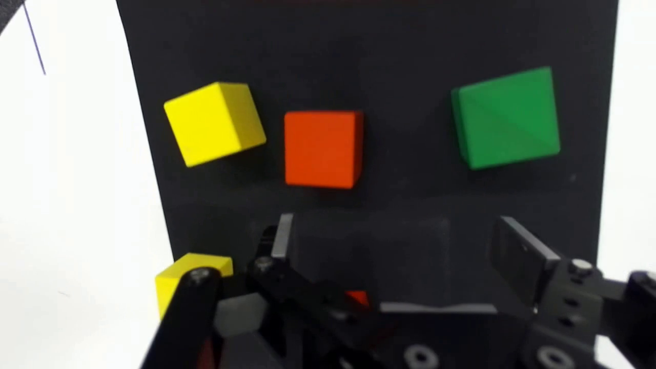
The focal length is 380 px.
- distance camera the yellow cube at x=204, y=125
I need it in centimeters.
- 27.1 cm
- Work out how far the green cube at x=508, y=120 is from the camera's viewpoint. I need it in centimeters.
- 22.2 cm
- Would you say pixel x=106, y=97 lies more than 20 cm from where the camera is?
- yes
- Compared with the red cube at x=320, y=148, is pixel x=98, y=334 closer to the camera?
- no
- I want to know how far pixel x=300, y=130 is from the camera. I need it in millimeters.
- 255 mm
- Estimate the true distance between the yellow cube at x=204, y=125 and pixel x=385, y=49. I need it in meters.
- 0.144 m
